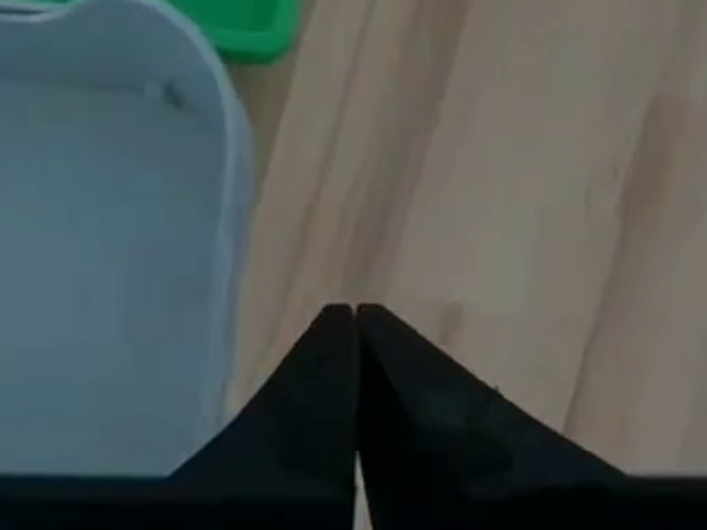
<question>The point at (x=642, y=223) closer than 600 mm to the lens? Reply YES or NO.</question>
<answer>YES</answer>
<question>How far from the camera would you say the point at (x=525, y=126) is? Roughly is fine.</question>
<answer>385 mm</answer>
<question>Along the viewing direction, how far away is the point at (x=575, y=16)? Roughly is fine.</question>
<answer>382 mm</answer>
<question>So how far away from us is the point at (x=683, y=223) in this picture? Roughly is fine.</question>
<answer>399 mm</answer>
